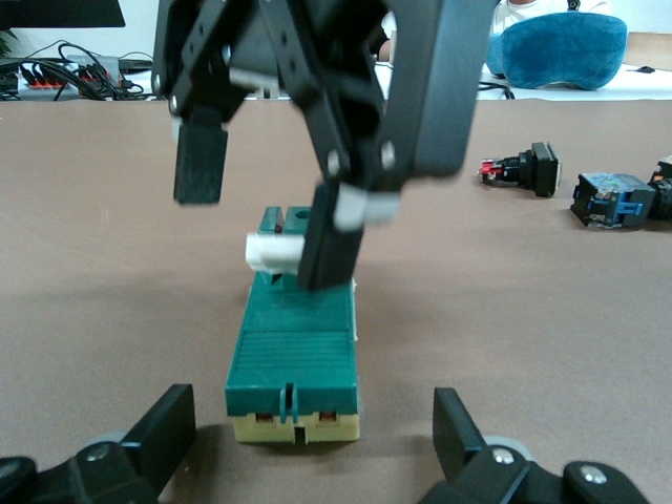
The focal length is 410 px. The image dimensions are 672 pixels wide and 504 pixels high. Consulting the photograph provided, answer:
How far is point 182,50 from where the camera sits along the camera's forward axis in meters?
0.17

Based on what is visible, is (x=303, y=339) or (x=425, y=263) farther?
(x=425, y=263)

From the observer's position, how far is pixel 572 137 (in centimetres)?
50.2

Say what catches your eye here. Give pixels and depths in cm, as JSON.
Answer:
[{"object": "load switch", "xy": [295, 351], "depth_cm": 14.0}]

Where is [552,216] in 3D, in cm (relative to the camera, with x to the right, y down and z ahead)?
(16.2, -3.0, 30.7)

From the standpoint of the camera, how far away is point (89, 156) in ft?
1.36

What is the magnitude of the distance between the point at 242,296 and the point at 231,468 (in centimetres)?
9.8

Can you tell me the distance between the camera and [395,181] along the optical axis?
0.377 feet

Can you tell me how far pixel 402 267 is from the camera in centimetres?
24.5

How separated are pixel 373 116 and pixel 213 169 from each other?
91 mm

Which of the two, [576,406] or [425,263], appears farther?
[425,263]

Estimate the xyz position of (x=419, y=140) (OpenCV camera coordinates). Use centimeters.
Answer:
(2.0, -3.0, 10.4)

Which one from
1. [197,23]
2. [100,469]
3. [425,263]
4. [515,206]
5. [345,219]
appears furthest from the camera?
[515,206]

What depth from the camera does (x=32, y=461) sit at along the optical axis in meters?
0.10

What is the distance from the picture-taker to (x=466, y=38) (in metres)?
0.10

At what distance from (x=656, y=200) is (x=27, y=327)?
0.40 metres

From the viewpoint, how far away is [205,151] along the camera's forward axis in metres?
0.18

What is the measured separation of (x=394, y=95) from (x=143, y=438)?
119mm
